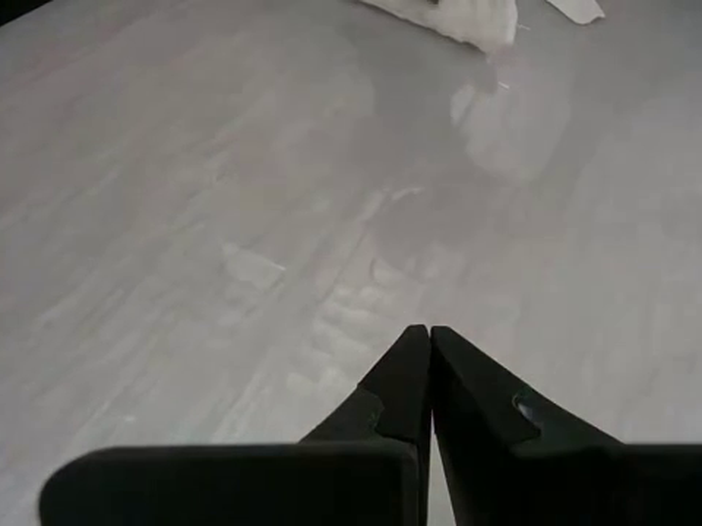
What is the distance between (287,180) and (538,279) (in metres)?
0.129

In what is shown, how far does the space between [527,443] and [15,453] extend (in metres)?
0.173

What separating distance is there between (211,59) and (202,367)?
0.607ft

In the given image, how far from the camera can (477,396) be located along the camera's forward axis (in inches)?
2.75

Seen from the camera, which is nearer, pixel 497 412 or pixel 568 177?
pixel 497 412

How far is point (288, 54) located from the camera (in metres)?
0.285

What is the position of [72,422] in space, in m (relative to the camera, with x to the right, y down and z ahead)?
(-0.095, 0.055, 0.168)

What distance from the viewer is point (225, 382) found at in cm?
17.9

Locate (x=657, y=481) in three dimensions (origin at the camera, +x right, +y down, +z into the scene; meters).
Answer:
(0.023, 0.017, 0.034)

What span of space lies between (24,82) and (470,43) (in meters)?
0.257

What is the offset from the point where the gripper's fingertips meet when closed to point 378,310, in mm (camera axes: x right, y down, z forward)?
(-6, 0, 91)

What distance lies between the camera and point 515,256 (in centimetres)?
22.0

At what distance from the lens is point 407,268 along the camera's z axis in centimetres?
21.1

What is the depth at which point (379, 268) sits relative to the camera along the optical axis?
0.210 meters

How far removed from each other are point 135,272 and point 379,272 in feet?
0.333

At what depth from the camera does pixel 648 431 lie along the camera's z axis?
0.179 m

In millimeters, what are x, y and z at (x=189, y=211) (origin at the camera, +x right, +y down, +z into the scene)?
(-72, -23, 219)

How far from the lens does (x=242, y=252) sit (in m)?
0.210

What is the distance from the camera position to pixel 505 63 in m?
0.301

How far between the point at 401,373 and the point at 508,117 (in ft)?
0.772

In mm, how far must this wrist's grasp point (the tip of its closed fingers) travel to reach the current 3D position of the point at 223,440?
96

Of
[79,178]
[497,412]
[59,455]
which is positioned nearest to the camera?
[497,412]

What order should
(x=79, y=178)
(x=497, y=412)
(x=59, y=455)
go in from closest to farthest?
(x=497, y=412) < (x=59, y=455) < (x=79, y=178)

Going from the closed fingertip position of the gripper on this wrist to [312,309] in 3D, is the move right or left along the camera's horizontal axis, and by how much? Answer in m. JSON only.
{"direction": "left", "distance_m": 0.034}

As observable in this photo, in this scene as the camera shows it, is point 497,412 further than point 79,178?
No

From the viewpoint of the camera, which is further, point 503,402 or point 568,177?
point 568,177

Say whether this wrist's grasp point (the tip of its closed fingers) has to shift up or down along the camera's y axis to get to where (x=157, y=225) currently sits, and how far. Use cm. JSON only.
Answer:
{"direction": "up", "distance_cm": 3.6}
